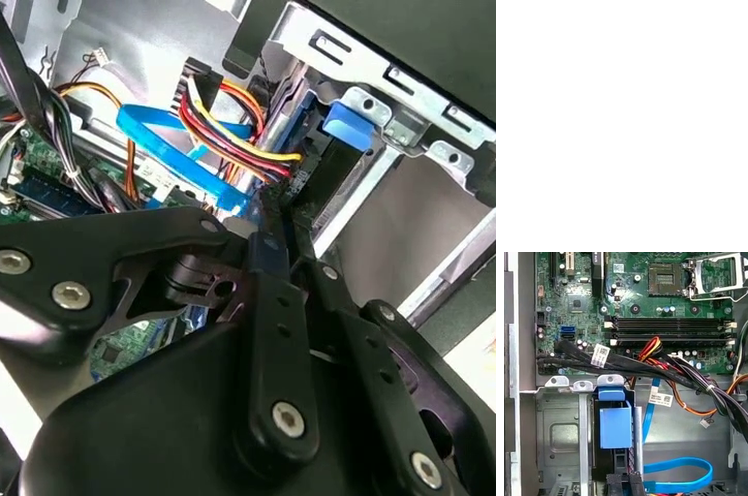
Operator: Compute the depth of the disk at (615, 425) in camera coordinates.
Options: 30.9 centimeters | 16.0 centimeters
Robot: 16.0 centimeters
Operator: Less than 73 centimeters from the camera: is that where the motherboard at (660, 290) is?
Options: No | Yes
Robot: Yes
Operator: What's the depth of the spot at pixel (540, 322) in this frame?
Options: 56.1 centimeters | 28.7 centimeters
Robot: 28.7 centimeters
